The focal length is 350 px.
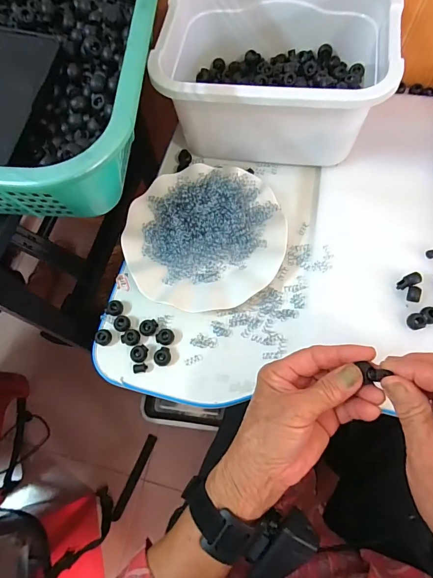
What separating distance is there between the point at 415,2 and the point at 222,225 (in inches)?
13.50

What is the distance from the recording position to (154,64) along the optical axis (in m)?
0.367

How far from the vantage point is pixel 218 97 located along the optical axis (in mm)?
349

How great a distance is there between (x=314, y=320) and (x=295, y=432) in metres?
0.150

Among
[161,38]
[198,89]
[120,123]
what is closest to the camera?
[120,123]

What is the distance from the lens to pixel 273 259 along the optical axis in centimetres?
39.8

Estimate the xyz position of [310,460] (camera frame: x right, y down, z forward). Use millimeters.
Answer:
(75, 137, 283)

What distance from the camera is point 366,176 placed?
0.442m

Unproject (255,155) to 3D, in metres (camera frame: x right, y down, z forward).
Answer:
(0.049, -0.167, 0.444)

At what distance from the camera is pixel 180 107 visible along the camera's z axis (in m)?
0.409

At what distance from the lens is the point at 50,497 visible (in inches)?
37.37

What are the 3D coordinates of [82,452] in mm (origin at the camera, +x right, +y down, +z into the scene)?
(-368, 448, 970)

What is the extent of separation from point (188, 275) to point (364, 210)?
0.225m

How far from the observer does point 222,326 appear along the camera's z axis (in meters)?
0.387

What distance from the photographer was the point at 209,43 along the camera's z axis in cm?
47.7

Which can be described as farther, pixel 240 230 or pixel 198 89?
pixel 240 230

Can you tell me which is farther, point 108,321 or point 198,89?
point 108,321

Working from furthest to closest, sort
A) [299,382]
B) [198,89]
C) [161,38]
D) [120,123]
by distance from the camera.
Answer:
[161,38] > [198,89] > [299,382] > [120,123]

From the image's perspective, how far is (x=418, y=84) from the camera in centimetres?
49.0

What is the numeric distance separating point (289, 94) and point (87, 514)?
95.3 centimetres

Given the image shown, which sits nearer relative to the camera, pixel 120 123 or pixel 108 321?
pixel 120 123

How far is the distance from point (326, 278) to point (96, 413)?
2.767 feet

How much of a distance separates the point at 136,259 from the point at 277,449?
248mm
